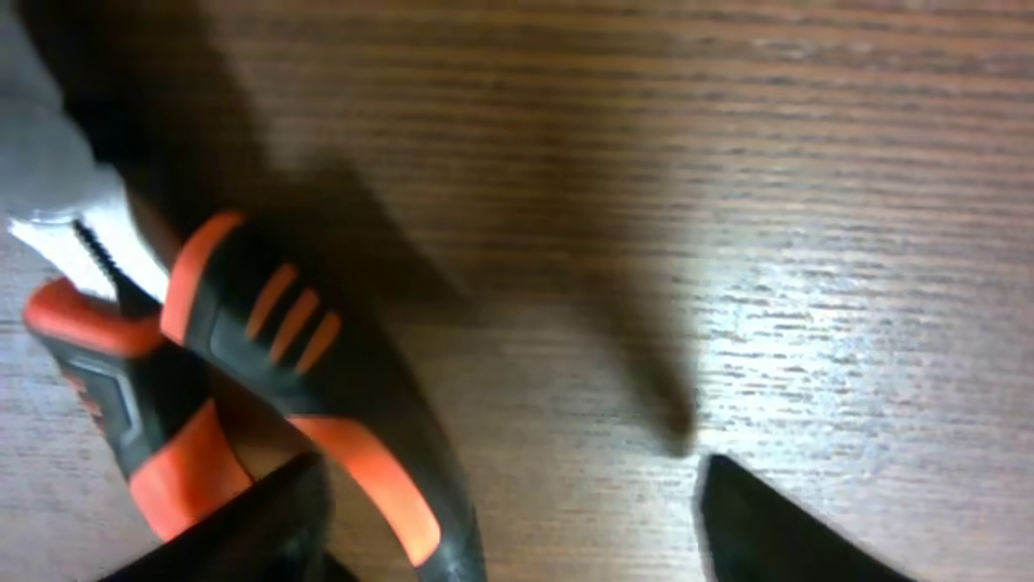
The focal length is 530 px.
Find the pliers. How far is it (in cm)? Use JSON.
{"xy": [163, 306], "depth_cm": 7.4}
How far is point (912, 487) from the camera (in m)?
0.108
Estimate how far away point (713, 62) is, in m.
0.074
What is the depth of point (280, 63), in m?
0.074
